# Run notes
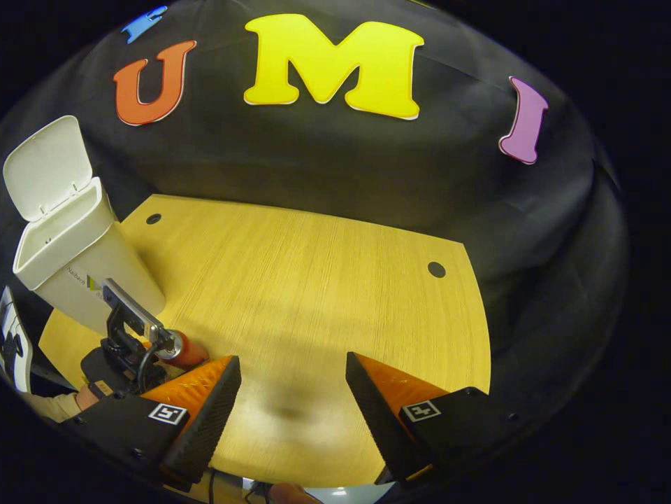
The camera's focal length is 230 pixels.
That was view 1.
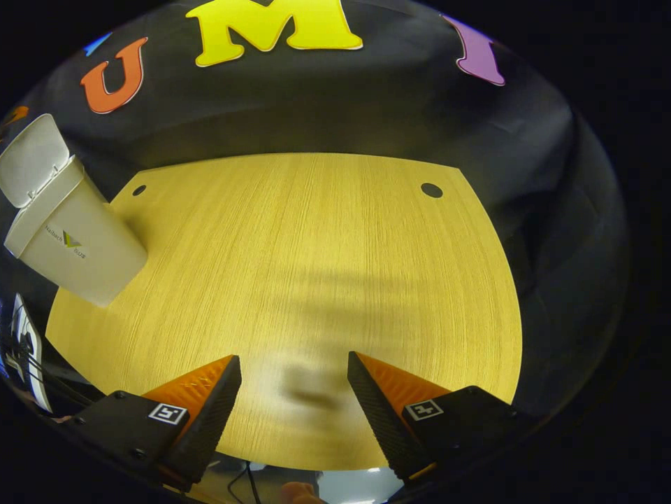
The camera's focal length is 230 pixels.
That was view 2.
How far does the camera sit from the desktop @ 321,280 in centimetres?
From the viewpoint of this photo, the desktop @ 321,280 is 35.3 cm away.
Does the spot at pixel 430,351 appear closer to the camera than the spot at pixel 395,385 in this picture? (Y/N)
N
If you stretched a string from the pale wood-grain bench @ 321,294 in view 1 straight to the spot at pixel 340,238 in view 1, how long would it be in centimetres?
A string stretched from the pale wood-grain bench @ 321,294 in view 1 to the spot at pixel 340,238 in view 1 would measure 19.6 cm.
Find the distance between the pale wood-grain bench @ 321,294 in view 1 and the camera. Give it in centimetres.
The pale wood-grain bench @ 321,294 in view 1 is at a depth of 45.8 cm.
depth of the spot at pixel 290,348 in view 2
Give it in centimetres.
The camera is separated from the spot at pixel 290,348 in view 2 by 28.5 cm.
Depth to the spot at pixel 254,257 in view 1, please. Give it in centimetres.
The camera is separated from the spot at pixel 254,257 in view 1 by 49.9 cm.
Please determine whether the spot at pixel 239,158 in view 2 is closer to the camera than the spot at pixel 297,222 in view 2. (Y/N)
N
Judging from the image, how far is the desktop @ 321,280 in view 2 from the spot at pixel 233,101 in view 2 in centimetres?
A string stretched from the desktop @ 321,280 in view 2 to the spot at pixel 233,101 in view 2 would measure 50.1 cm.
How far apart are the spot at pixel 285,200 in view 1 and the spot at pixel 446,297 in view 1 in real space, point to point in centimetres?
The straight-line distance between the spot at pixel 285,200 in view 1 and the spot at pixel 446,297 in view 1 is 50.7 cm.
